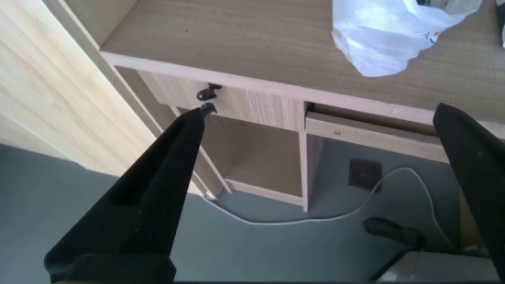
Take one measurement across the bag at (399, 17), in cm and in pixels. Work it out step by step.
Physical size ≈ 15.4 cm
Endpoints: (332, 17), (465, 17)
Size in pixels = 465 − 332 = 133 px
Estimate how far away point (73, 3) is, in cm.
39.6
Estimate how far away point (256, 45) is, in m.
0.441
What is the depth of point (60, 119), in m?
0.693
